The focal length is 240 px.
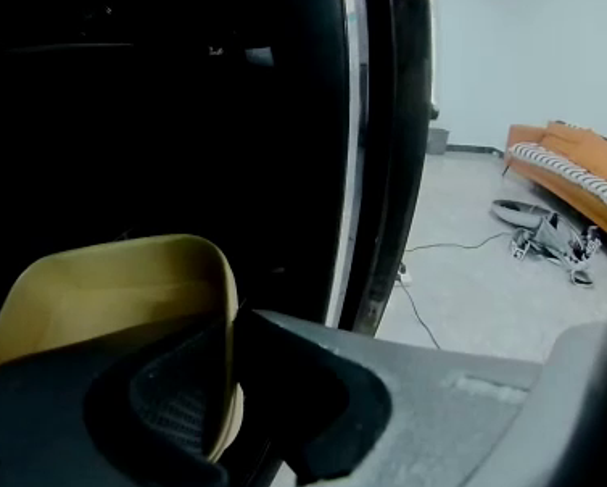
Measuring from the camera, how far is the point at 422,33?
0.13 m

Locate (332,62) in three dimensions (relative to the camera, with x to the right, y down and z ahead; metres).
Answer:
(0.027, -0.120, 0.140)

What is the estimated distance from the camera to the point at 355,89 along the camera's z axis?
0.521 feet

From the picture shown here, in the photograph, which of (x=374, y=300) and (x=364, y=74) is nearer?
(x=364, y=74)

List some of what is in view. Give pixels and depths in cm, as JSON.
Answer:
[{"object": "container", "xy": [113, 295], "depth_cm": 13.8}]

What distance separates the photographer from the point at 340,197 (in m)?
0.20

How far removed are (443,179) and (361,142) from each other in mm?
2500

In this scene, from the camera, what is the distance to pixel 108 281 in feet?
0.44

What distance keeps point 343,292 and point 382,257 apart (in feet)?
0.23

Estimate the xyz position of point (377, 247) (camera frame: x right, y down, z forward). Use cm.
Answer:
(7.2, 0.5, 24.7)

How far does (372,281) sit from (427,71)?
0.20 m

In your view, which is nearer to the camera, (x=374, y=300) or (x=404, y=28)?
(x=404, y=28)

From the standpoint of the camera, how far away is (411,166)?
0.643ft

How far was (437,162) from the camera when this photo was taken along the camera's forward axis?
104.97 inches

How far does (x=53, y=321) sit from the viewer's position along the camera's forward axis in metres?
0.12

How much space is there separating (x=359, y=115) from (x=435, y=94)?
3.48 m

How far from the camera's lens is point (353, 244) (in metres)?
0.26
